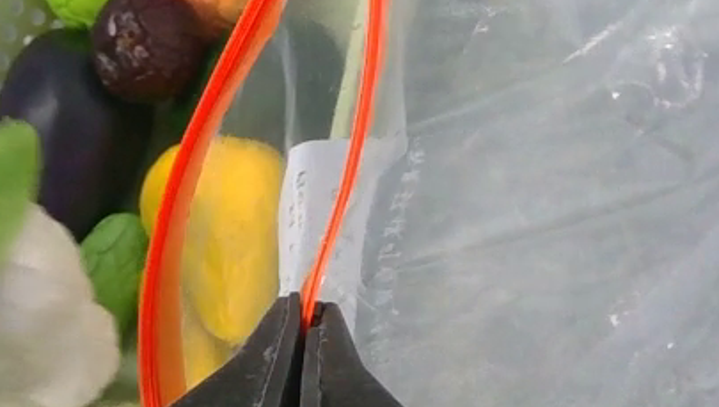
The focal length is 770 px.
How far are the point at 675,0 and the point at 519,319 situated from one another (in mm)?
156

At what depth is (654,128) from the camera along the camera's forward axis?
0.34 m

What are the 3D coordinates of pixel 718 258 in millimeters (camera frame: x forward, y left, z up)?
(323, -149, -23)

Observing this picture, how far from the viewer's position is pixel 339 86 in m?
0.36

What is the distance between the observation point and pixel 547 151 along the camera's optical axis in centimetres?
35.1

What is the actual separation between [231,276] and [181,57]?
0.10 metres

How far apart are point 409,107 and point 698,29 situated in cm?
13.2

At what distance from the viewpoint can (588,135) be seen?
34.7 centimetres

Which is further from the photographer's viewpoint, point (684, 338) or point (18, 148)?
point (684, 338)

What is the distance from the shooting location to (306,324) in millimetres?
128

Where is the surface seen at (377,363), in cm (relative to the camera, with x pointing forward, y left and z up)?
(35.9, -0.8, -7.5)

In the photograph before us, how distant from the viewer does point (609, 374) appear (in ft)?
1.08

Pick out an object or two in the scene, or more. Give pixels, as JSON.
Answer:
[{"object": "red-orange zipper", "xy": [245, 32]}, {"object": "clear zip-top bag", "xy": [670, 116]}]

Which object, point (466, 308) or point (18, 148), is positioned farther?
point (466, 308)

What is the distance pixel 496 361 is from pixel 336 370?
0.827 ft

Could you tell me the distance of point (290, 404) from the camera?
9.8 centimetres

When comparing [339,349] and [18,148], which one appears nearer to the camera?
[339,349]

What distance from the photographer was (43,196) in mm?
355
